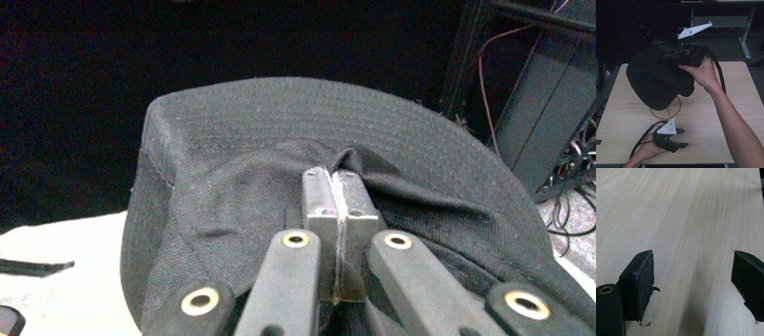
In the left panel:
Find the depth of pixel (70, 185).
About 1133 mm.
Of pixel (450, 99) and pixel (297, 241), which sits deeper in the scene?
Pixel (450, 99) sits farther back.
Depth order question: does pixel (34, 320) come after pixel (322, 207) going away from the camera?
Yes
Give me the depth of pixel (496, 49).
1143 mm or so.
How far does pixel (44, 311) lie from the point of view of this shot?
Maybe 1126 mm.
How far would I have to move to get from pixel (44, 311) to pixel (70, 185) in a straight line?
Estimated: 478 mm.
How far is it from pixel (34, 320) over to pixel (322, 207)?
They're about 1509 mm apart.
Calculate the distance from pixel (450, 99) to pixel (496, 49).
232 mm
